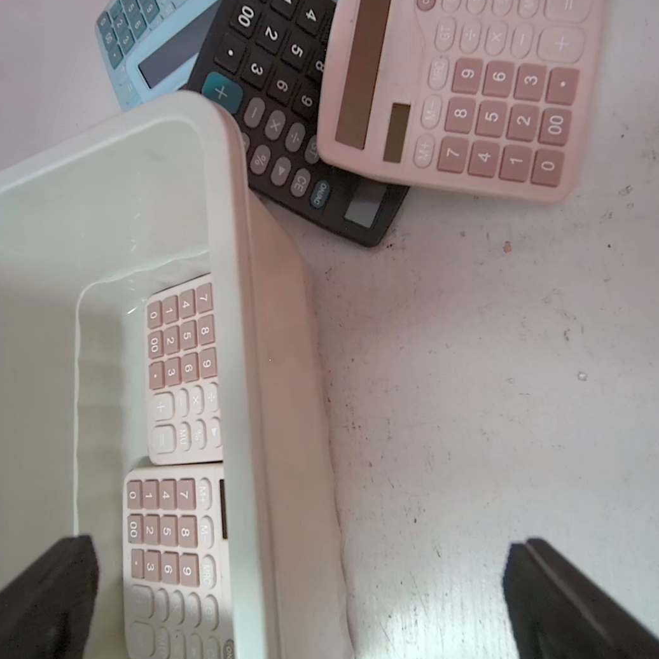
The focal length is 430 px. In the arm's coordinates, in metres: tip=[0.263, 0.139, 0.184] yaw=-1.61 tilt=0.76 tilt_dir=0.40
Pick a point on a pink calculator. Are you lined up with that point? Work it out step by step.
Pink calculator: pixel (463, 53)
Spot straight below the gripper: (421, 474)
Gap right in the picture ≈ 0.039 m
Gap up in the picture ≈ 0.224 m
Picture right, in the arm's axes = (cos(yaw), sin(yaw)) = (cos(-1.61), sin(-1.61)) = (-0.039, -0.999)
Picture up, in the arm's axes = (-sin(yaw), cos(yaw)) = (0.999, -0.039)
Move = gap right · picture right + gap up · picture up = 0.039 · (-0.039, -0.999) + 0.224 · (0.999, -0.039) = (0.222, -0.048) m
Goal = tip + move = (0.263, 0.139) + (0.222, -0.048) = (0.485, 0.091) m
Distance to move = √(0.222² + (-0.048)²) = 0.227 m
Lined up (within 0.02 m)? 0.227 ≥ 0.02, so no
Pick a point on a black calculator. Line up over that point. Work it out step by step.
Black calculator: pixel (259, 65)
Spot straight below the gripper: (421, 474)
Gap right in the picture ≈ -0.076 m
Gap up in the picture ≈ 0.224 m
Picture right, in the arm's axes = (cos(yaw), sin(yaw)) = (cos(-1.61), sin(-1.61)) = (-0.039, -0.999)
Picture up, in the arm's axes = (-sin(yaw), cos(yaw)) = (0.999, -0.039)
Move = gap right · picture right + gap up · picture up = -0.076 · (-0.039, -0.999) + 0.224 · (0.999, -0.039) = (0.227, 0.067) m
Goal = tip + move = (0.263, 0.139) + (0.227, 0.067) = (0.490, 0.206) m
Distance to move = √(0.227² + 0.067²) = 0.237 m
Already lined up (within 0.02 m)? 0.237 ≥ 0.02, so no
